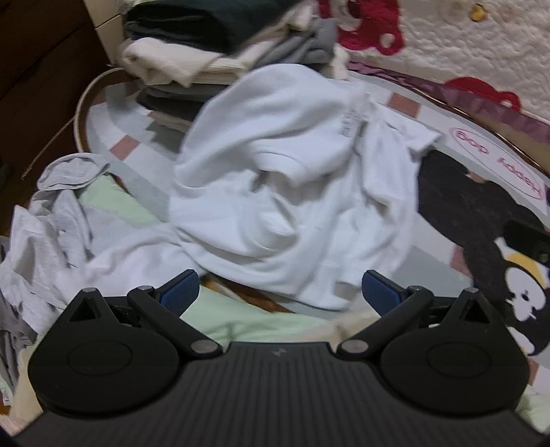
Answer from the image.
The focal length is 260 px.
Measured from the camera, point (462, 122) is 437 millimeters away.
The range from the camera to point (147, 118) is 503 millimeters.
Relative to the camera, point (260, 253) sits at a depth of 262 millimeters.
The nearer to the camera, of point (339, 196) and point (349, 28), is point (339, 196).
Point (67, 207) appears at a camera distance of 326 millimeters.
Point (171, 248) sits 305 millimeters from the camera.
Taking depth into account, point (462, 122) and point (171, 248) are 610 millimeters apart.
